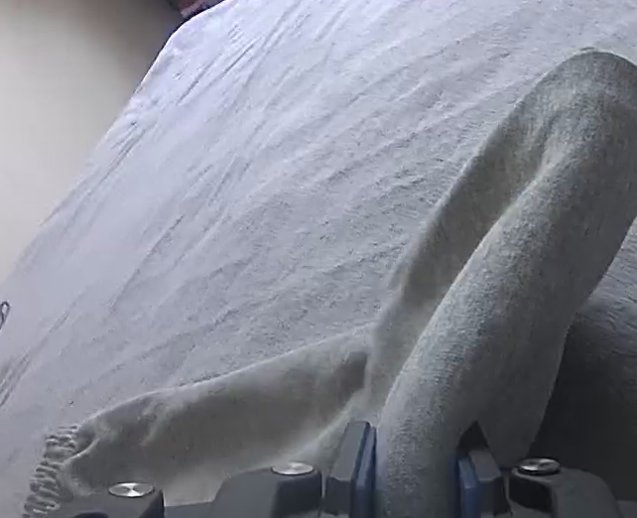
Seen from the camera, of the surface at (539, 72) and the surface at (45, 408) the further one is the surface at (45, 408).
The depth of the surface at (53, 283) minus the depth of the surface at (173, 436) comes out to 0.616 m.
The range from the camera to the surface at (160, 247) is 0.746 m.
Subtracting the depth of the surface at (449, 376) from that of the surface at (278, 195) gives 0.445 m.
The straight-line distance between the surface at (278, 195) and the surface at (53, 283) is 0.557 m.
